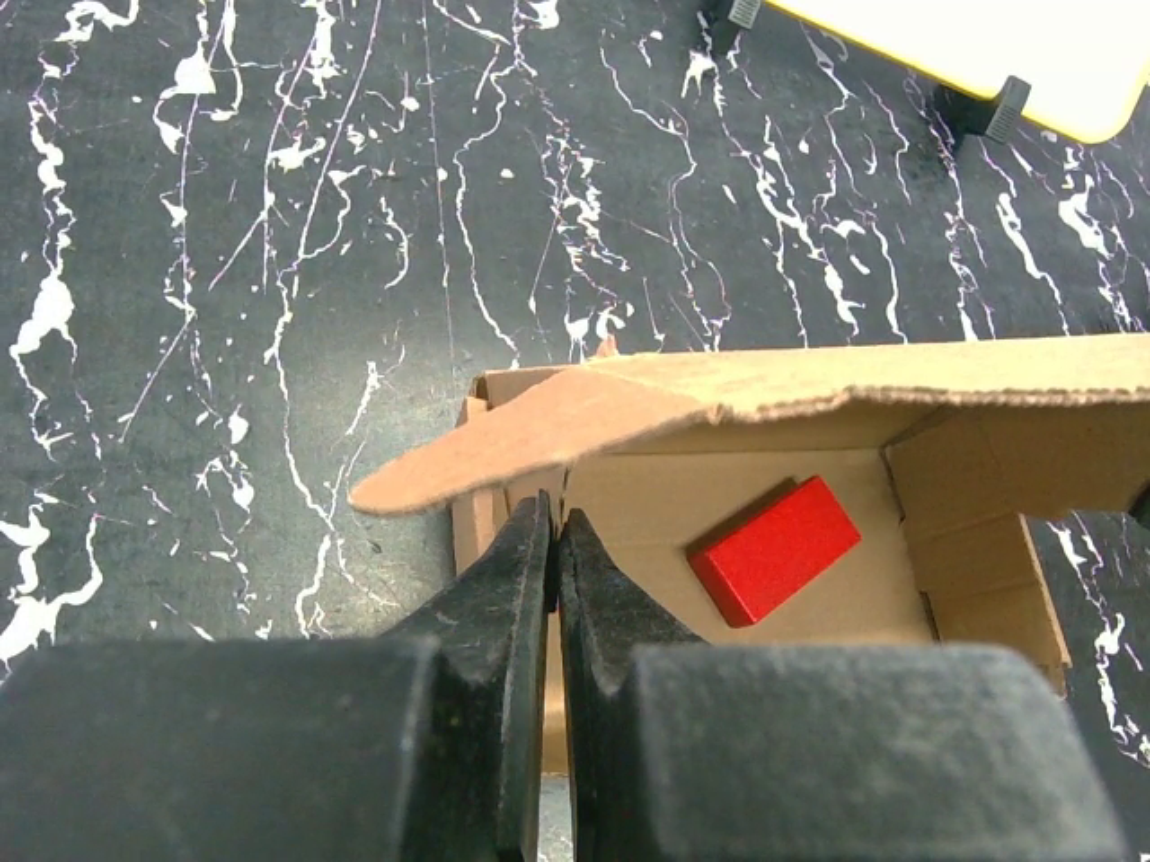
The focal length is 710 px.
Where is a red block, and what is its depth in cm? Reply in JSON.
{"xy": [787, 543], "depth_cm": 24.6}
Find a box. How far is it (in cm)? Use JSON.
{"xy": [944, 444], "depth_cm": 25.6}
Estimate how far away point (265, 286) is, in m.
0.241
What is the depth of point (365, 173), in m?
0.268
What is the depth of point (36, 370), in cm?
21.1
